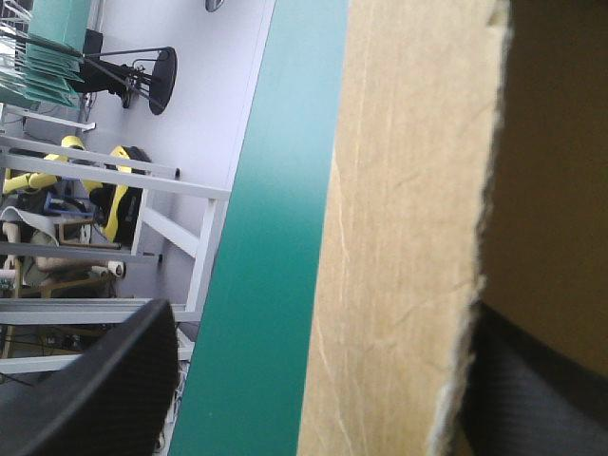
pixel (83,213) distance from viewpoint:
4.05 metres
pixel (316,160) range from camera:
0.48 metres
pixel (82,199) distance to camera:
4.13 metres
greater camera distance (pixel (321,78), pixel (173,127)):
pixel (173,127)
